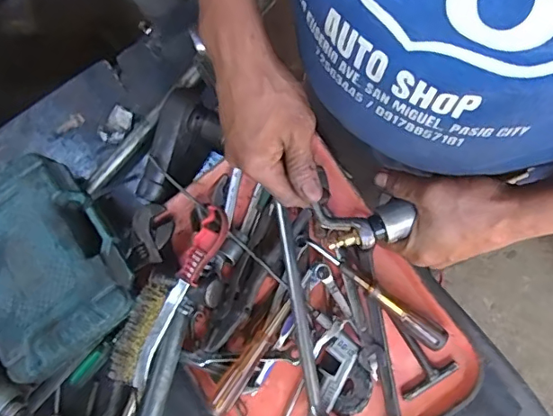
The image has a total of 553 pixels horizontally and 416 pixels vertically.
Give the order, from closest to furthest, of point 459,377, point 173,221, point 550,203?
point 550,203 < point 459,377 < point 173,221

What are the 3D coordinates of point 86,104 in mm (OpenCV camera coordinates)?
(-267, -144, 756)

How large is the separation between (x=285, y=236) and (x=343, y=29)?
321mm

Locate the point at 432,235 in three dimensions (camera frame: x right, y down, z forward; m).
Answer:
(0.125, 0.023, 0.393)

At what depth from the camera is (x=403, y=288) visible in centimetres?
56.6

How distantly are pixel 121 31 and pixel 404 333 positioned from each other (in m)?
1.331

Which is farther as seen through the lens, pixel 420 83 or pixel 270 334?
pixel 270 334

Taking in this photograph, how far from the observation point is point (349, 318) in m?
0.567

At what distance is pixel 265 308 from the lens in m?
0.614

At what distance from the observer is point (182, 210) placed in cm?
67.6

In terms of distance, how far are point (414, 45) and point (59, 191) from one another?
1.653ft

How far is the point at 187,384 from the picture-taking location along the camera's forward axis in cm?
61.0

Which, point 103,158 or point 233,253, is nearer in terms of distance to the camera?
point 233,253

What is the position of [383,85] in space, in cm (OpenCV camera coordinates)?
(6.6, -7.2, 30.9)

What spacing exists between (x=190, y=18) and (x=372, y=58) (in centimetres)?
52.5

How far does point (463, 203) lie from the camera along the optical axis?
373 millimetres

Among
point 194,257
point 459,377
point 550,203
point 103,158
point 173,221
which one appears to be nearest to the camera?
point 550,203

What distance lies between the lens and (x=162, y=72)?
747 mm

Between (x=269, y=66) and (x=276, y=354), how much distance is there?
1.131ft

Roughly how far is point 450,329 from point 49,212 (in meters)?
0.491

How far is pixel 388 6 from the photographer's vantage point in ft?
0.877

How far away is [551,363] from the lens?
1.127 meters
